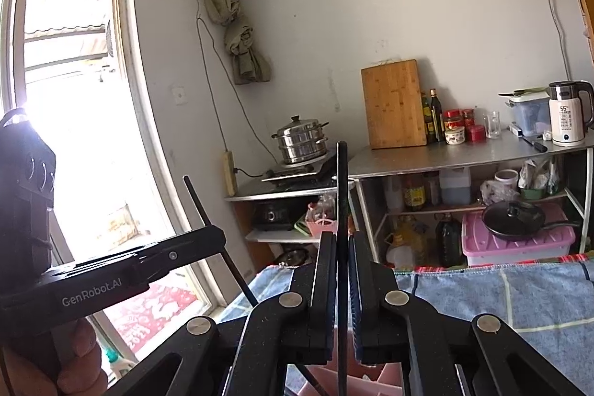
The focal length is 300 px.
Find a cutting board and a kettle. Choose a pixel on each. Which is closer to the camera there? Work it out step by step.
Cutting board: pixel (390, 86), depth ≈ 148.1 cm
Kettle: pixel (565, 108), depth ≈ 84.4 cm
Depths: 84.4 < 148.1
Answer: kettle
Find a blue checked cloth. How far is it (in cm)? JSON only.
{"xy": [568, 320], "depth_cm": 29.6}
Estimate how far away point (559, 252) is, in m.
0.97
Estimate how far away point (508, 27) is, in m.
1.19
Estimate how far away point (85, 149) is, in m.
2.46
